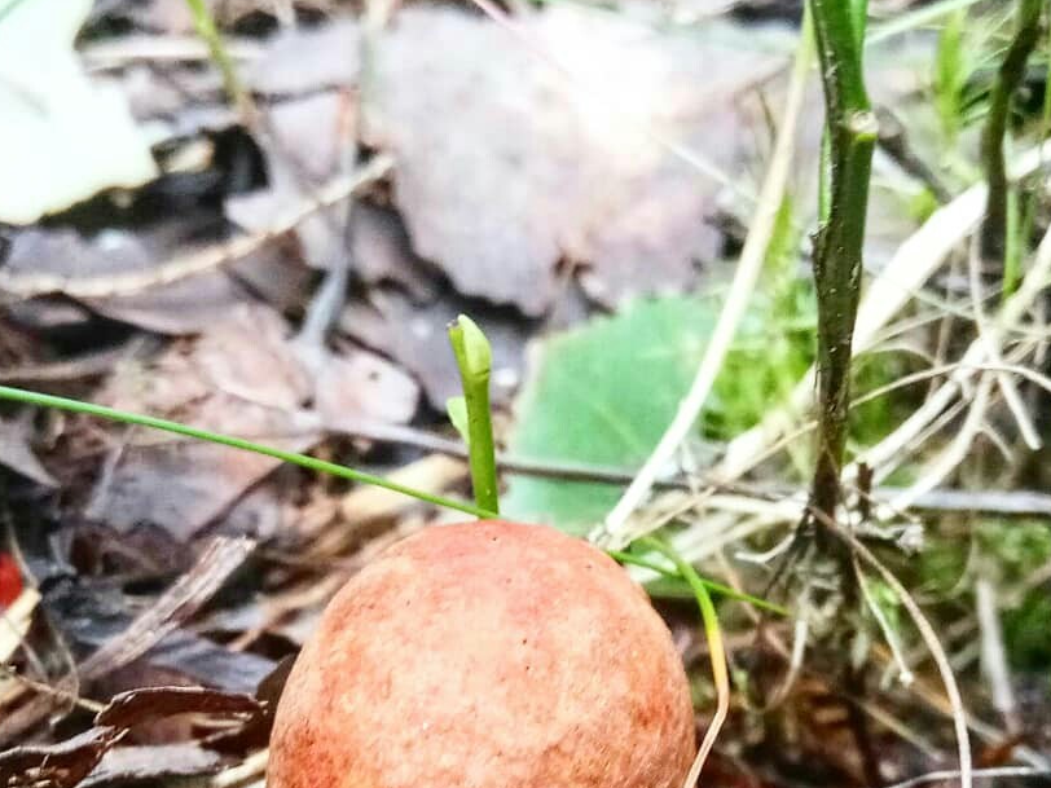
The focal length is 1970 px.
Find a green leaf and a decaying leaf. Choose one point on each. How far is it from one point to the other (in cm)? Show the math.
Green leaf: pixel (602, 405), depth ~ 25.9 cm
Decaying leaf: pixel (567, 144), depth ~ 29.2 cm
Gap across the image ~ 4.4 cm
Depth gap = 29.2 - 25.9 = 3.3 cm
Total distance = sqrt(gap across the image**2 + depth gap**2) = sqrt(4.4**2 + 3.3**2) = 5.5 cm
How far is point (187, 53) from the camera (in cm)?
28.9
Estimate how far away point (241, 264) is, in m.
0.27
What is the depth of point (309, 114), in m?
0.29
